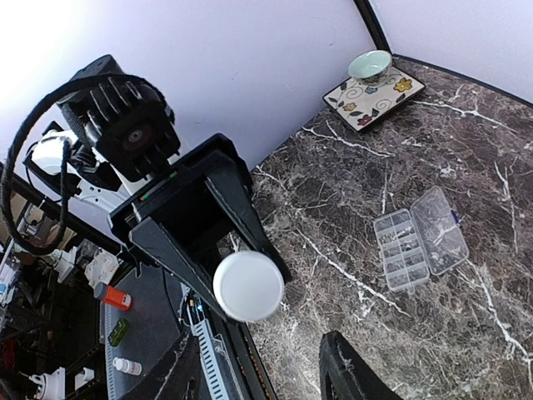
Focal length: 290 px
* **width across the cap located at (248, 287) (mm):** 28
* **depth reading for the small bowl located at (369, 68) (mm):** 636
* **nearer to lens (the cap located at (248, 287) / the flowered plate located at (361, 104)):** cap
